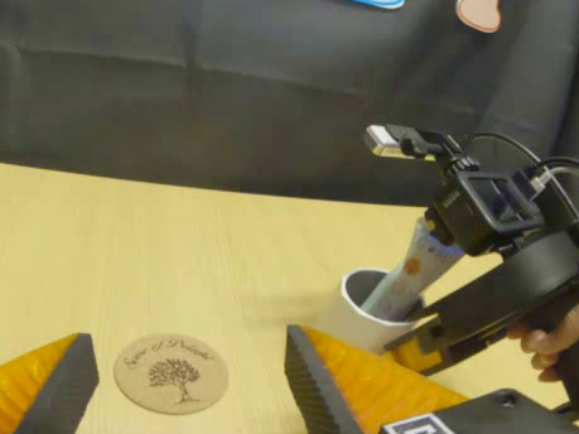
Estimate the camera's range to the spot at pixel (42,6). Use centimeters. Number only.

50.9

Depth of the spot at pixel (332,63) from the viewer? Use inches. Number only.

28.4

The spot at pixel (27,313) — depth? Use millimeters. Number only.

333

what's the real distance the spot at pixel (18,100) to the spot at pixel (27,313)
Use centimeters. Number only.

49.0

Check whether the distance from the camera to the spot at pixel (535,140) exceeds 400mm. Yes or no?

Yes.

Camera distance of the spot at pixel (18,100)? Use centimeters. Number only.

58.0

